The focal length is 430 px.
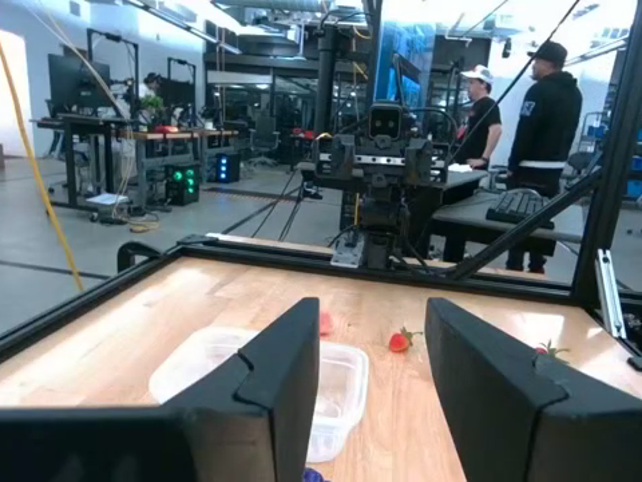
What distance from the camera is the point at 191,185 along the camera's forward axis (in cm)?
463.2

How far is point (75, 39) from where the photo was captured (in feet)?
15.391

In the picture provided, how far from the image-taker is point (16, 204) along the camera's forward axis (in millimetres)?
4238

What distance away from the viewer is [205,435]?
0.037 meters

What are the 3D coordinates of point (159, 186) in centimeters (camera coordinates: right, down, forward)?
(-164.2, -55.2, 447.9)

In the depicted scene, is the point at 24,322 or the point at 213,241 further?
the point at 213,241

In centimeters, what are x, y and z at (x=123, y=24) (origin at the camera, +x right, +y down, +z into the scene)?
(-217.2, -238.2, 483.6)

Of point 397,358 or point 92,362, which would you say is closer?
point 92,362

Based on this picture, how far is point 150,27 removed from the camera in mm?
4940

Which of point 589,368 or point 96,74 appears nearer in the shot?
point 589,368

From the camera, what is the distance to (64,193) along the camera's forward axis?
4.463 m

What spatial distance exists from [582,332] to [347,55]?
3.424 feet

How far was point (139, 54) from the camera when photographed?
4946 millimetres

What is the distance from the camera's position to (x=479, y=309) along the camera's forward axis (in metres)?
0.683

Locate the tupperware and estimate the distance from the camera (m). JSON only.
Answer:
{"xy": [205, 355], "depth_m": 0.472}

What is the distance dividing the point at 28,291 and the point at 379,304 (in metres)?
2.543

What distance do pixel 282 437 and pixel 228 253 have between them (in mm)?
774

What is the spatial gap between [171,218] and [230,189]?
123.3 centimetres
